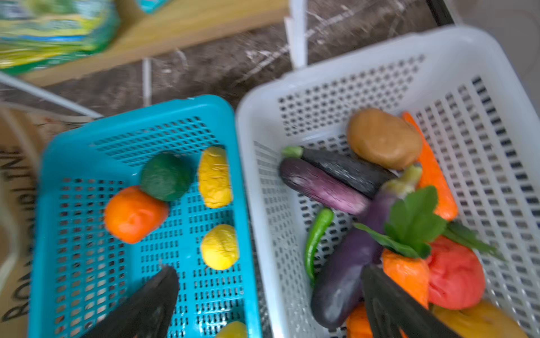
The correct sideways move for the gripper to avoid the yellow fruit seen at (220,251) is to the right.
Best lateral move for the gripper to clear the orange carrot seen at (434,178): left.
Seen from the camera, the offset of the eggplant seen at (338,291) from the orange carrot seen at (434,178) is 4.8 in left, 4.7 in down and 0.5 in back.
